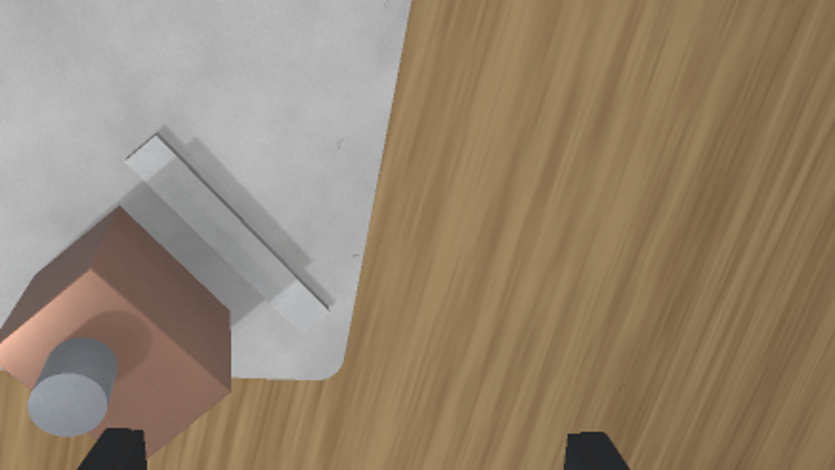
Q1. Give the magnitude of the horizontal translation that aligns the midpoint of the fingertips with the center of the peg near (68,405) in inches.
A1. about 3.4 inches

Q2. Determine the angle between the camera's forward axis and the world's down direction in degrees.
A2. about 28°

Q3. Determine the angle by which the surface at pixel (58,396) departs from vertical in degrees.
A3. about 90°

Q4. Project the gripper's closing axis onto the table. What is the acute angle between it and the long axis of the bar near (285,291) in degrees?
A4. about 51°

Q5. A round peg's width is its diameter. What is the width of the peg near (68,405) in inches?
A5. about 0.9 inches

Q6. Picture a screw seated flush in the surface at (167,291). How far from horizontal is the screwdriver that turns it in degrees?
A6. about 0°

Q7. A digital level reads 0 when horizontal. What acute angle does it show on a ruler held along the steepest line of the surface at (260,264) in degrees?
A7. about 0°

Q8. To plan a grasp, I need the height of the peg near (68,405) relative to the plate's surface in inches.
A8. about 0.8 inches

